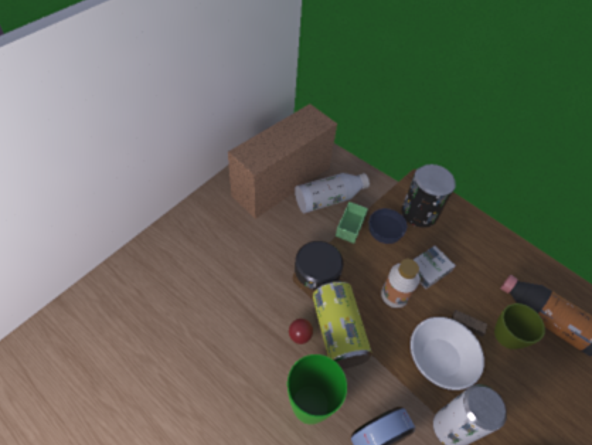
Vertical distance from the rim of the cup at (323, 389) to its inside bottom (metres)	0.103
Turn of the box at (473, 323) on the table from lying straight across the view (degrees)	26
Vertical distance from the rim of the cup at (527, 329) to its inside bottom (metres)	0.052
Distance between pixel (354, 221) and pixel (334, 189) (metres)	0.077
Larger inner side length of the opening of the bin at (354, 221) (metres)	0.065
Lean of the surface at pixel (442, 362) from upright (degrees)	90
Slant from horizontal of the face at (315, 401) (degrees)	0
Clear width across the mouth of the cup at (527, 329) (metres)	0.060
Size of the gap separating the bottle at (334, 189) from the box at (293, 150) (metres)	0.010
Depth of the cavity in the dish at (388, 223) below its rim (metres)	0.018
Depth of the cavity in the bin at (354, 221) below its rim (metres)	0.028
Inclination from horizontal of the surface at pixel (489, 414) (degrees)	0
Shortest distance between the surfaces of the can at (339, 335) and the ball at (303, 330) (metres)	0.012
